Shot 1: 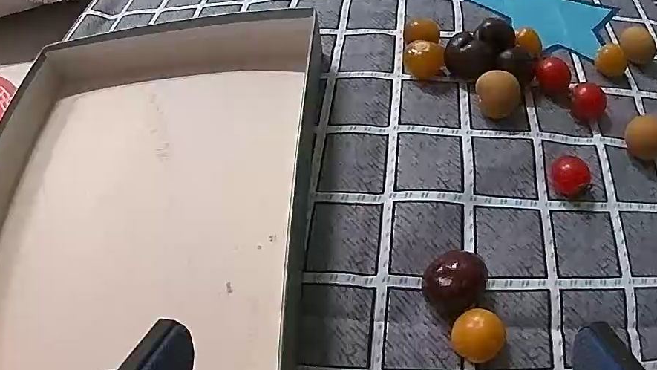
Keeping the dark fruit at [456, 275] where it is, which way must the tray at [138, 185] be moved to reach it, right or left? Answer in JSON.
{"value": "right"}
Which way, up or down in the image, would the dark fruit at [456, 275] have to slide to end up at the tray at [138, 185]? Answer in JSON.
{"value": "up"}
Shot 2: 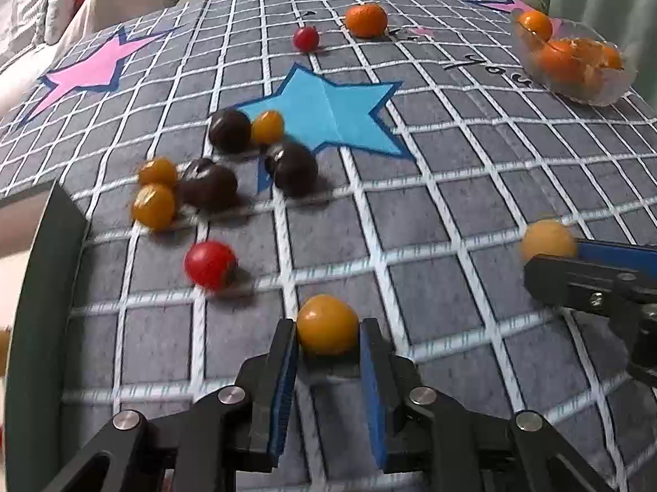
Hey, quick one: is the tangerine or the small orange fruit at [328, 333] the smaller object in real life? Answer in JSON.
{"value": "small orange fruit"}
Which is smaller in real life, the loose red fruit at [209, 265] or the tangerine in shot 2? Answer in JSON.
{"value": "loose red fruit"}
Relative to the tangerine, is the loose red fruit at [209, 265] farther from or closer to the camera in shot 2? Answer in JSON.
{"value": "closer"}
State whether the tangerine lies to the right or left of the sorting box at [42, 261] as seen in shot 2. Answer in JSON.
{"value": "right"}
